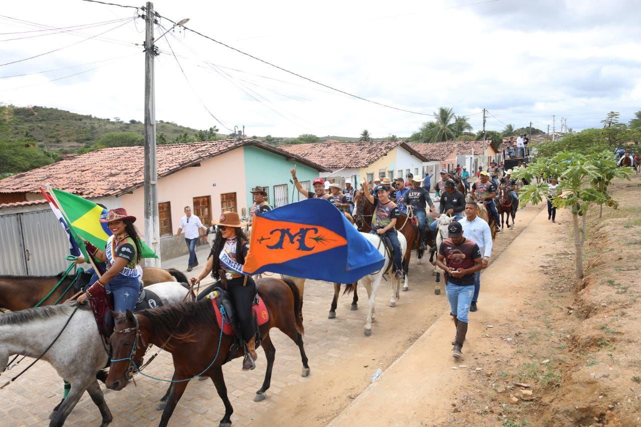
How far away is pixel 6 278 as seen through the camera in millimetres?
5594

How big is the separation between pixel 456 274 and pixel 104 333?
4.61m

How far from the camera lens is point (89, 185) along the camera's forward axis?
13641mm

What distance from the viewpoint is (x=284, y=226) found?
512cm

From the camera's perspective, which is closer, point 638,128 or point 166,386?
point 166,386

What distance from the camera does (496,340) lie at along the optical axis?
21.0ft

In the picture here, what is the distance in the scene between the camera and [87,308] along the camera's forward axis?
15.9 feet

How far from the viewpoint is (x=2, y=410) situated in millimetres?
5301

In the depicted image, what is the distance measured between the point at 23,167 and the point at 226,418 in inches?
1184

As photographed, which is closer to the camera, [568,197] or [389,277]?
[568,197]

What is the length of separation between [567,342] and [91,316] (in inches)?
253

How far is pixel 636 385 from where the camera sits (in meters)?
4.24

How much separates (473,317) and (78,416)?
6.28 m

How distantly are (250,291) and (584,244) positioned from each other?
430 inches

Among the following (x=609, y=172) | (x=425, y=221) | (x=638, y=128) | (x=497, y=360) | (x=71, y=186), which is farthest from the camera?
(x=638, y=128)

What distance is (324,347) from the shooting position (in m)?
6.90

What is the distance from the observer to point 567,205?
855 centimetres

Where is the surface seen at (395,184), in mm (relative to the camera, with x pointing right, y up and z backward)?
(3185, 1214, -17562)

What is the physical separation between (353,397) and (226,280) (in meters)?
2.24

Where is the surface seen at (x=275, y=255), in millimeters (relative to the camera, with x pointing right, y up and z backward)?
(-551, -512, -5023)

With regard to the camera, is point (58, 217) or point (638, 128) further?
point (638, 128)

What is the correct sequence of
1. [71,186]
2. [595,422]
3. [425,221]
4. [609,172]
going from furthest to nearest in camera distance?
[71,186] > [425,221] > [609,172] > [595,422]

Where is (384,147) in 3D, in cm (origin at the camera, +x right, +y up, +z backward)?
(463, 479, -2992)
